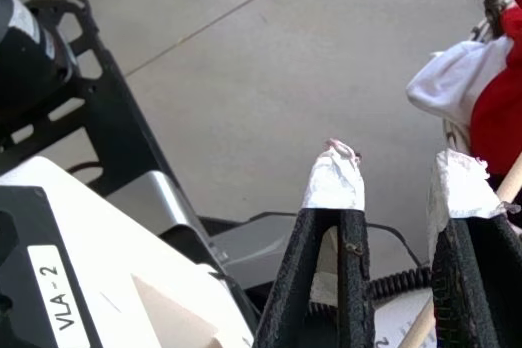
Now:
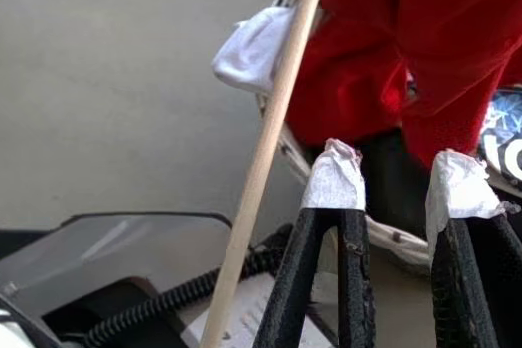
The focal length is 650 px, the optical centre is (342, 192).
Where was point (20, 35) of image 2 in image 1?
[233, 53]
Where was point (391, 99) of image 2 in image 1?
out of view
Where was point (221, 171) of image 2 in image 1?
[394, 193]
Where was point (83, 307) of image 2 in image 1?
[261, 293]
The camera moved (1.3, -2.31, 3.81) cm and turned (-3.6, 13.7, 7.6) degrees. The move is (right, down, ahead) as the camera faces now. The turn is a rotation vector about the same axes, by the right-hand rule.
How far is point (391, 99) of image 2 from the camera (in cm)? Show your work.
Same point in image 1: out of view, so can't triangulate
Depth by eye ≈ 56.1 cm
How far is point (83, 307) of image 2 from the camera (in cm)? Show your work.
Same point in image 1: (261, 293)
Lens distortion: small
Without the rotation = (261, 293) rotated by (3.6, -13.7, -7.6) degrees = (109, 277)
Shift in y = 277 − 307 = -30 px
Pixels from centre = 277 − 192 = 85 px
Depth = (focal length × move down − pixels from centre × move ahead) / shift = (650 × (-2.31) − 85 × 3.81) / (-30) = (-1501.5 − 323.85) / (-30) = -1825.35 / (-30) = 60.8 cm
